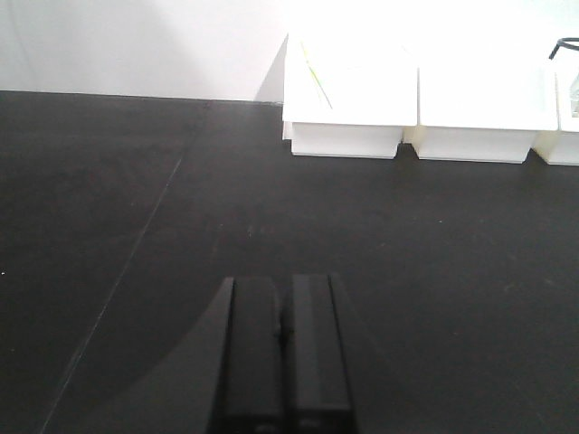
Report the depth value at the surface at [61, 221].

The surface at [61, 221] has a depth from the camera of 42.6 cm.

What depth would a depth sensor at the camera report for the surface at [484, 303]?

The surface at [484, 303] appears at a camera distance of 34.7 cm.

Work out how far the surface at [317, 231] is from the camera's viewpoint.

The range from the camera to the surface at [317, 231] is 42.2 cm.

